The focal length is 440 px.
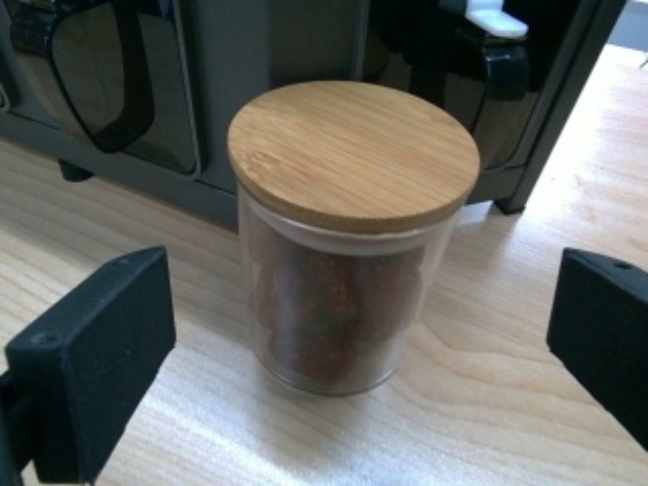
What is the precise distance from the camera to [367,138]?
9.6 centimetres

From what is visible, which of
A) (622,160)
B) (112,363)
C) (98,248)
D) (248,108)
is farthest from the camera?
(622,160)

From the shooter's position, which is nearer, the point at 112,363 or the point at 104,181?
the point at 112,363

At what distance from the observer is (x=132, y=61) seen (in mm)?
129

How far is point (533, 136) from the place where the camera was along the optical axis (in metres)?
0.161

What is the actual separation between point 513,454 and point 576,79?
12.2 centimetres

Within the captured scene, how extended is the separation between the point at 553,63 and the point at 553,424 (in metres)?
0.110

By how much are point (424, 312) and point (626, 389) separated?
0.076 meters

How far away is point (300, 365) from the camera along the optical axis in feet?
0.388

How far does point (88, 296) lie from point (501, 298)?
5.24 inches

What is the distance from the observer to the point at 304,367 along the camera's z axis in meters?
0.118

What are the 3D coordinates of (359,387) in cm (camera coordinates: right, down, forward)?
(1.0, 4.1, 12.4)

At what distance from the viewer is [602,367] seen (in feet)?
0.264

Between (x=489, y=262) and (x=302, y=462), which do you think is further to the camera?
(x=489, y=262)

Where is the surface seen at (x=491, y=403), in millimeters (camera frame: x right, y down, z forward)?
(48, 47, 128)

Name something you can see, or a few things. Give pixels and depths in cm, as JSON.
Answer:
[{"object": "reddish-brown-filled jar", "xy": [349, 244], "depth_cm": 8.4}]

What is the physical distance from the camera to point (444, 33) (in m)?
0.118

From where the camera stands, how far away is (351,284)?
0.093 meters
